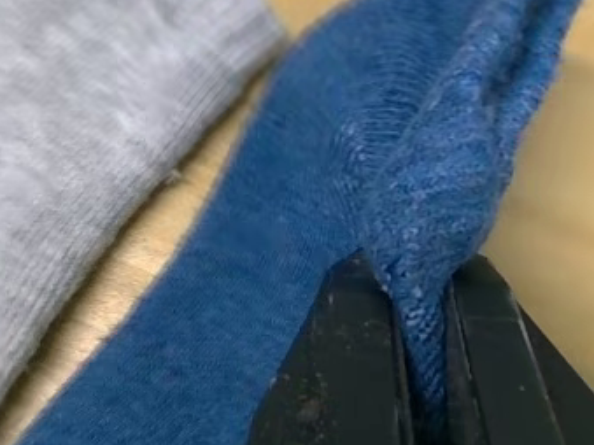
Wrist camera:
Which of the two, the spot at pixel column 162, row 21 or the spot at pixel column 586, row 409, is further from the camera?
spot at pixel column 162, row 21

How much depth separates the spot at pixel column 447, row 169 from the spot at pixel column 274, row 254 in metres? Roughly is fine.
0.02

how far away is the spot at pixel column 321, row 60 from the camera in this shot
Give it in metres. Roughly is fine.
0.12

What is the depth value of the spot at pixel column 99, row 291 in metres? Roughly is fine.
0.12

